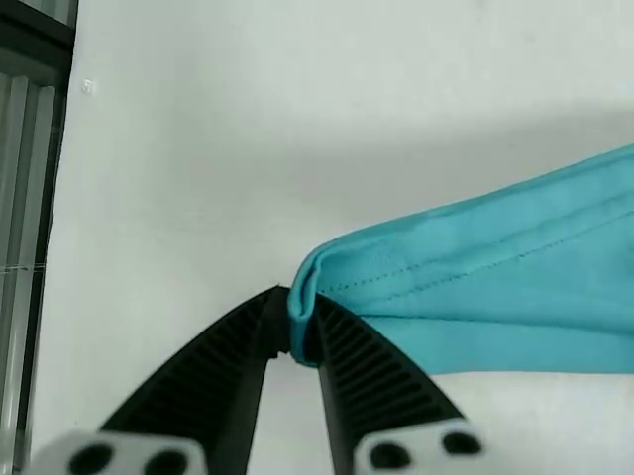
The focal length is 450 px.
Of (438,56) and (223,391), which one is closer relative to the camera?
(223,391)

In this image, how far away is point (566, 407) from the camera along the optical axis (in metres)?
0.216

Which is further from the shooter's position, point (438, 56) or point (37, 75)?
point (37, 75)

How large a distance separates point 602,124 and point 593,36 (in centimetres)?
4.2

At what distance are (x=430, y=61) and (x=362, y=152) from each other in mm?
58

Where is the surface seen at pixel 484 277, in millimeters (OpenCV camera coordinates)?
(76, 19, 192)

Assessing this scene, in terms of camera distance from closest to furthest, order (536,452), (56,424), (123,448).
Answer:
(123,448)
(536,452)
(56,424)

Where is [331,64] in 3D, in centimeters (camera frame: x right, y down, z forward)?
(1.4, -9.4, 25.4)

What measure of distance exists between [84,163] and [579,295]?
0.297 metres

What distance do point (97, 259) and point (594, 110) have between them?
0.972ft

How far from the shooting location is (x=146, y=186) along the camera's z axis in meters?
0.287

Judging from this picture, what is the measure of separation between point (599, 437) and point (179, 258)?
9.52 inches

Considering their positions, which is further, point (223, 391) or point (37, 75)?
point (37, 75)

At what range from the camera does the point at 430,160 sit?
23.7 cm

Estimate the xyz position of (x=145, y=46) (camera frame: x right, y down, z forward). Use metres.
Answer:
(-0.106, -0.122, 0.298)

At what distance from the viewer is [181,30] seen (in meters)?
0.289

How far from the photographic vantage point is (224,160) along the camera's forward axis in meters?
0.272

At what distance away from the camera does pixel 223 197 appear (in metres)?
0.271

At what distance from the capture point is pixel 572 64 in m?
0.216

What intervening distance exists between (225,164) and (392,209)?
0.103 m

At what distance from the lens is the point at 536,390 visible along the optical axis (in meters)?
0.219

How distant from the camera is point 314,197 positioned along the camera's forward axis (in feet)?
0.837

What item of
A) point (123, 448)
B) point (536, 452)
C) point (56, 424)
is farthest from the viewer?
point (56, 424)
